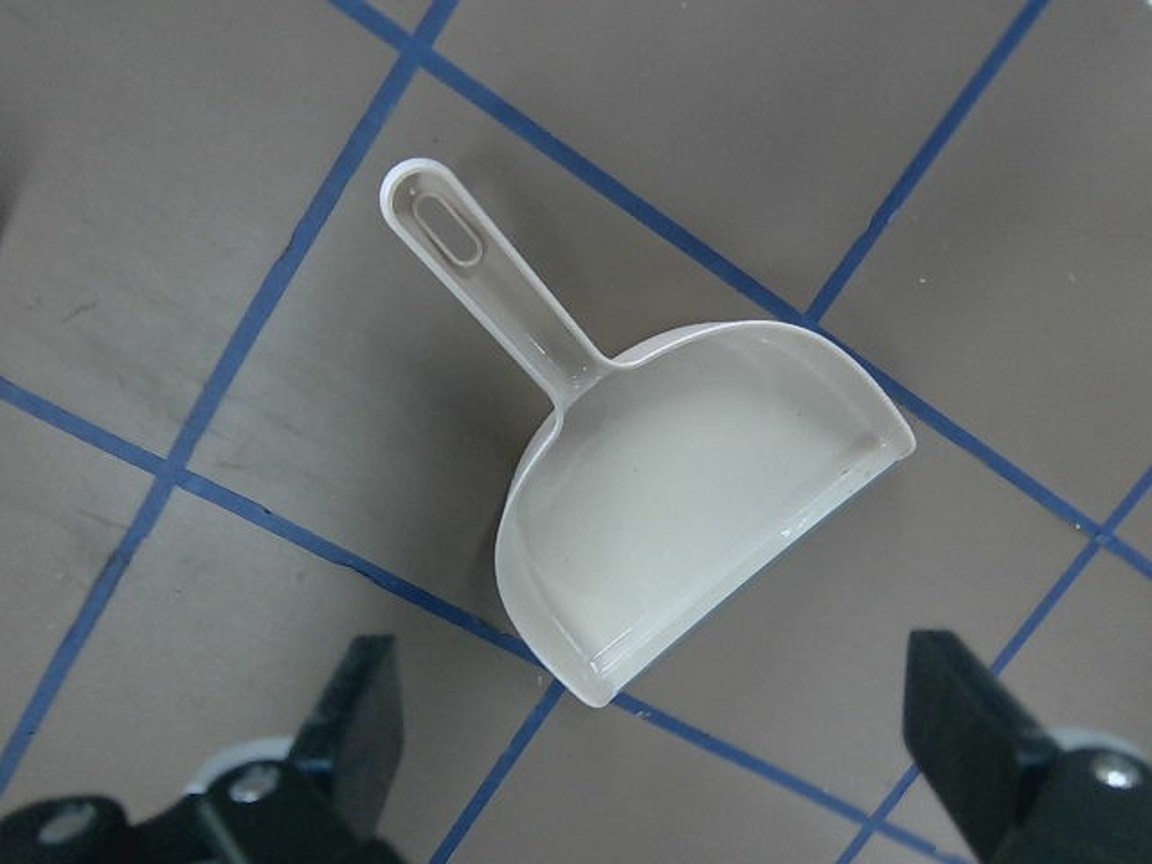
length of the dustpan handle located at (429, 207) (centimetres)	14.0
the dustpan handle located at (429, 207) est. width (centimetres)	3.5
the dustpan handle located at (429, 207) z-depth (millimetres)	395
